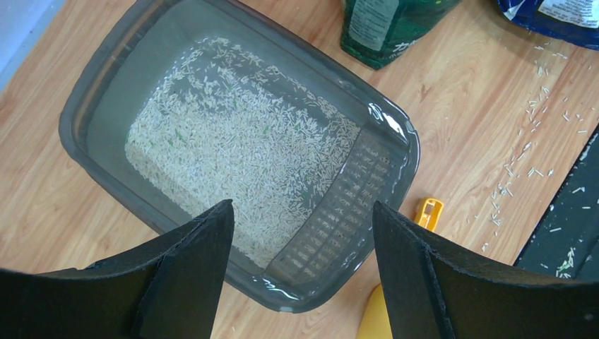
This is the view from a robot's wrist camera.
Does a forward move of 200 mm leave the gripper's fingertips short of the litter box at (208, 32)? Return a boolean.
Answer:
true
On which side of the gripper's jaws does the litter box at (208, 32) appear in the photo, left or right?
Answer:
left
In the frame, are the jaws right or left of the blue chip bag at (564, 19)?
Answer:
left
